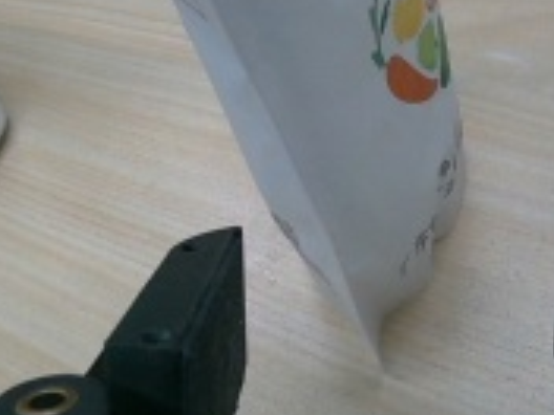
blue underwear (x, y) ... Not in frame
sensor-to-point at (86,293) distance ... 18.6 centimeters
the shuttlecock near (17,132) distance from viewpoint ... Shuttlecock not visible
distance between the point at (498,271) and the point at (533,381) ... 2.8 centimeters
